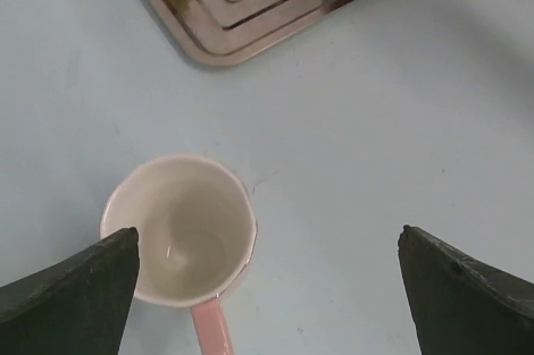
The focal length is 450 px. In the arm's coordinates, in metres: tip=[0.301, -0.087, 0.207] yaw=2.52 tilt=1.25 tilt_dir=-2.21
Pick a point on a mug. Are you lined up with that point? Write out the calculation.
Mug: pixel (188, 208)
Where the gripper would land, going straight down: (262, 302)
Offset right in the image: about -0.052 m
Offset up in the image: about 0.059 m
Image right, in the arm's axes = (cos(yaw), sin(yaw)) = (cos(2.52), sin(2.52)) = (-0.813, 0.582)
Image up, in the arm's axes = (-sin(yaw), cos(yaw)) = (-0.582, -0.813)
Move = offset right * image right + offset up * image up = -0.052 * (-0.813, 0.582) + 0.059 * (-0.582, -0.813) = (0.008, -0.078) m
Goal = tip + move = (0.301, -0.087) + (0.008, -0.078) = (0.309, -0.165) m
Length of the move = sqrt(0.008^2 + (-0.078)^2) = 0.078 m
Lined up (within 0.02 m)? 0.078 >= 0.02, so no
